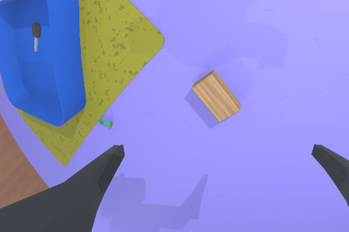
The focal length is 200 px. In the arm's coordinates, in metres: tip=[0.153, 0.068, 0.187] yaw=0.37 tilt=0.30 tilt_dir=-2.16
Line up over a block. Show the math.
Block: at (216, 96)
Spot straight below the gripper: (238, 73)
Gap right in the picture ≈ -0.019 m
Gap up in the picture ≈ -0.022 m
Picture right, in the arm's axes = (cos(yaw), sin(yaw)) = (cos(0.37), sin(0.37)) = (0.932, 0.362)
Picture up, in the arm's axes = (-sin(yaw), cos(yaw)) = (-0.362, 0.932)
Move = gap right * picture right + gap up * picture up = -0.019 * (0.932, 0.362) + (-0.022) * (-0.362, 0.932) = (-0.010, -0.027) m
New position = tip + move = (0.153, 0.068) + (-0.010, -0.027) = (0.143, 0.041) m
Distance to move = sqrt((-0.010)^2 + (-0.027)^2) = 0.029 m
Lined up to begin with (within 0.02 m)? 0.029 >= 0.02, so no
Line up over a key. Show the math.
Key: at (36, 33)
Spot straight below the gripper: (238, 73)
Gap right in the picture ≈ -0.307 m
Gap up in the picture ≈ 0.056 m
Picture right, in the arm's axes = (cos(yaw), sin(yaw)) = (cos(0.37), sin(0.37)) = (0.932, 0.362)
Picture up, in the arm's axes = (-sin(yaw), cos(yaw)) = (-0.362, 0.932)
Move = gap right * picture right + gap up * picture up = -0.307 * (0.932, 0.362) + 0.056 * (-0.362, 0.932) = (-0.306, -0.059) m
New position = tip + move = (0.153, 0.068) + (-0.306, -0.059) = (-0.153, 0.009) m
Distance to move = sqrt((-0.306)^2 + (-0.059)^2) = 0.312 m
Lined up to begin with (within 0.02 m)? 0.312 >= 0.02, so no
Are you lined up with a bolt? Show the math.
Bolt: at (108, 123)
Spot straight below the gripper: (238, 73)
Gap right in the picture ≈ -0.175 m
Gap up in the picture ≈ -0.089 m
Picture right, in the arm's axes = (cos(yaw), sin(yaw)) = (cos(0.37), sin(0.37)) = (0.932, 0.362)
Picture up, in the arm's axes = (-sin(yaw), cos(yaw)) = (-0.362, 0.932)
Move = gap right * picture right + gap up * picture up = -0.175 * (0.932, 0.362) + (-0.089) * (-0.362, 0.932) = (-0.131, -0.146) m
New position = tip + move = (0.153, 0.068) + (-0.131, -0.146) = (0.022, -0.078) m
Distance to move = sqrt((-0.131)^2 + (-0.146)^2) = 0.196 m
Lined up (within 0.02 m)? 0.196 >= 0.02, so no
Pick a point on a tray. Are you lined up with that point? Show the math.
Tray: at (37, 67)
Spot straight below the gripper: (238, 73)
Gap right in the picture ≈ -0.332 m
Gap up in the picture ≈ -0.003 m
Picture right, in the arm's axes = (cos(yaw), sin(yaw)) = (cos(0.37), sin(0.37)) = (0.932, 0.362)
Picture up, in the arm's axes = (-sin(yaw), cos(yaw)) = (-0.362, 0.932)
Move = gap right * picture right + gap up * picture up = -0.332 * (0.932, 0.362) + (-0.003) * (-0.362, 0.932) = (-0.308, -0.123) m
New position = tip + move = (0.153, 0.068) + (-0.308, -0.123) = (-0.155, -0.055) m
Distance to move = sqrt((-0.308)^2 + (-0.123)^2) = 0.332 m
Lined up (within 0.02 m)? 0.332 >= 0.02, so no
